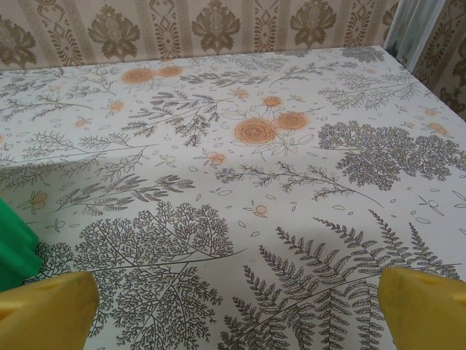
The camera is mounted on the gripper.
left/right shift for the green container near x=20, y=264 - Left by 12.6 centimetres.
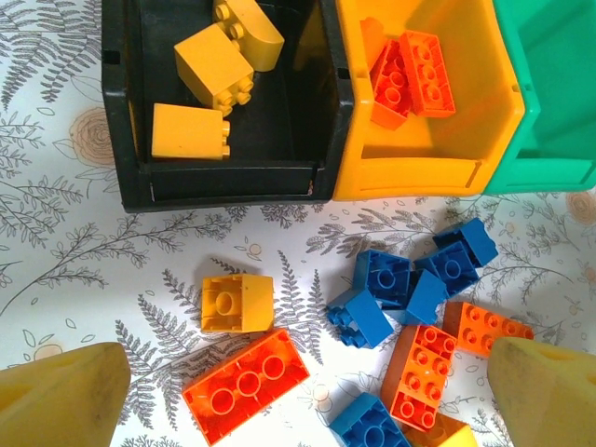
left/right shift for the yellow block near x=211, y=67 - Left by 5.6 centimetres.
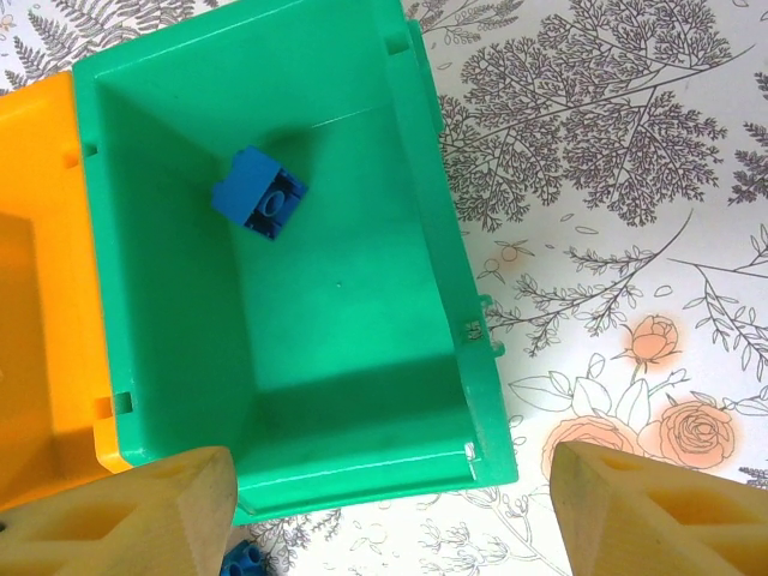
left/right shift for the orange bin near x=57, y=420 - Left by 17.4 centimetres.
